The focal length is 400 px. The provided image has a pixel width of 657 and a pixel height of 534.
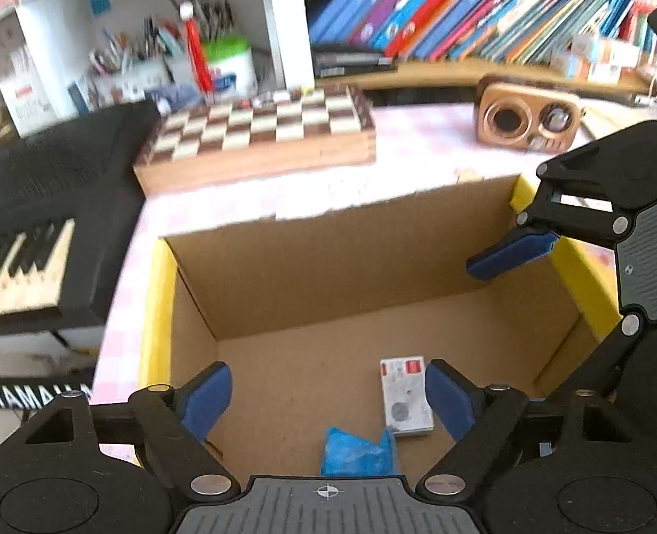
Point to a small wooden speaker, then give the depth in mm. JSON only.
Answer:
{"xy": [529, 119], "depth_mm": 418}

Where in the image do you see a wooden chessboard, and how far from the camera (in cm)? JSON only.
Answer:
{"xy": [264, 127], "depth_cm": 44.5}

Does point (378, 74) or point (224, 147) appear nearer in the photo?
point (224, 147)

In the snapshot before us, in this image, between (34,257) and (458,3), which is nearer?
(34,257)

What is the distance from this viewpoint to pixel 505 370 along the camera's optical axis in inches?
10.61

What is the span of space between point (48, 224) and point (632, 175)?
557 millimetres

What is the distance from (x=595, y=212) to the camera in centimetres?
13.2

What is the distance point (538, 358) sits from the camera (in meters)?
0.247

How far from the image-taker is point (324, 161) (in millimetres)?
443

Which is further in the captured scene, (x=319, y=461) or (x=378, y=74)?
(x=378, y=74)

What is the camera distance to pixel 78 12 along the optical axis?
54.0 cm

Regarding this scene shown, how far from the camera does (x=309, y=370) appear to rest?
28.7 centimetres

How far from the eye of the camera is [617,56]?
0.503 metres

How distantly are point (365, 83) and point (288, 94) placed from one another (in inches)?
4.75

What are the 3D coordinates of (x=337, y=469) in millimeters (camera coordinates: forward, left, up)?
(216, -5, -120)

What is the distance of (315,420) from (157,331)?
5.12 inches

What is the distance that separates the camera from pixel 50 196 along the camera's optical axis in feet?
1.380

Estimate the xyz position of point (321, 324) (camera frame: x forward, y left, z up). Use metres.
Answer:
(0.312, 0.005, -0.045)

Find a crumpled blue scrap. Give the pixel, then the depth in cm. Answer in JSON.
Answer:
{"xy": [358, 453], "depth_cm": 22.0}

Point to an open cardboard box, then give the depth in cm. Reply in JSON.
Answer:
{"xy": [157, 303], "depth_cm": 19.6}

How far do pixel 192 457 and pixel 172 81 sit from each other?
72.2 centimetres

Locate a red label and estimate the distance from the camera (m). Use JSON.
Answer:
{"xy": [413, 366], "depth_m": 0.264}
